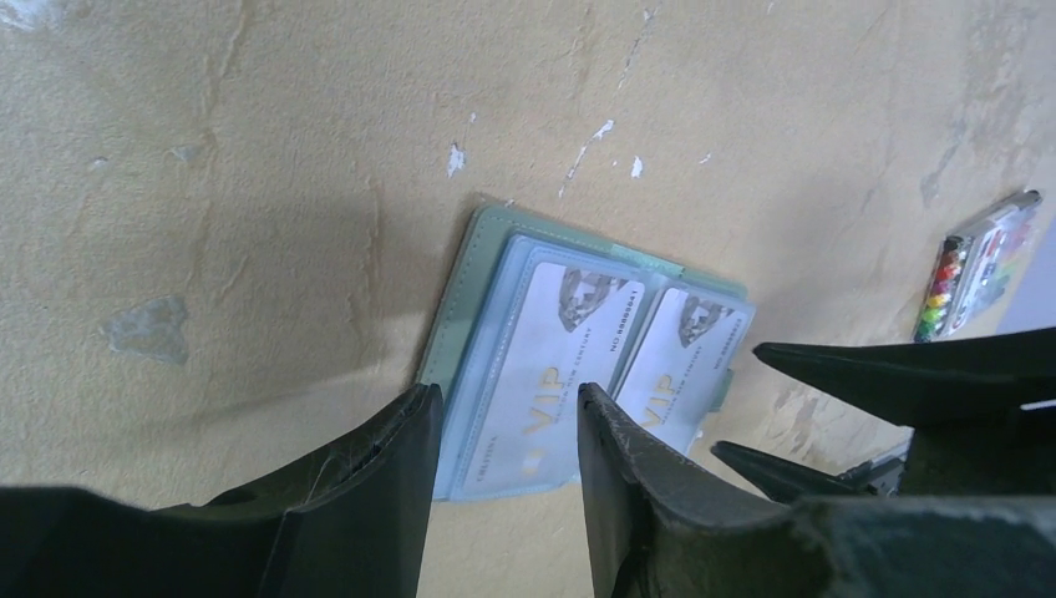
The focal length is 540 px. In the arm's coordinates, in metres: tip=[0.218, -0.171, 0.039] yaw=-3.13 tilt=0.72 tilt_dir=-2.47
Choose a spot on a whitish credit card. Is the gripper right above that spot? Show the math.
Whitish credit card: pixel (580, 304)
Spot straight below the gripper: (459, 352)
Error right in the image ≈ 0.044 m
Error up in the image ≈ 0.008 m
Image right, in the arm's axes = (cos(yaw), sin(yaw)) = (cos(-3.13), sin(-3.13)) = (-1.000, -0.012)
Image up, in the arm's axes = (-sin(yaw), cos(yaw)) = (0.012, -1.000)
Move = error right · image right + error up · image up = 0.044 · (-1.000, -0.012) + 0.008 · (0.012, -1.000) = (-0.044, -0.009) m
Target = tip + move = (0.218, -0.171) + (-0.044, -0.009) = (0.174, -0.180) m
Distance to move = √((-0.044)² + (-0.009)²) = 0.045 m
Lined up (within 0.02 m)? 0.045 ≥ 0.02, so no
